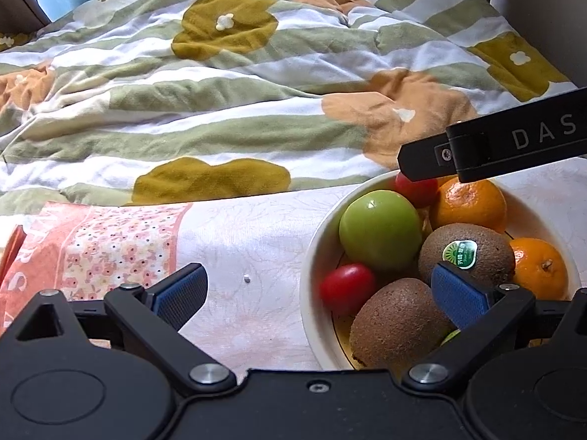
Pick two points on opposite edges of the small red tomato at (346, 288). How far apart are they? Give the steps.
True size ≈ 3.6 cm
Endpoints: (328, 309), (366, 266)
Size in the image = √((366 − 328)² + (309 − 266)²) = 57 px
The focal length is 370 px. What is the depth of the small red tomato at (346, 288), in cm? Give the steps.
Distance = focal length × true size ÷ size in the image = 370 × 3.6 ÷ 57 = 23.4 cm
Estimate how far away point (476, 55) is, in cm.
78.2
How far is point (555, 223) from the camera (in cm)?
28.6
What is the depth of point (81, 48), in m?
0.800
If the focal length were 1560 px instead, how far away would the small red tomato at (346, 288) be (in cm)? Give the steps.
Distance = focal length × true size ÷ size in the image = 1560 × 3.6 ÷ 57 = 98.5 cm
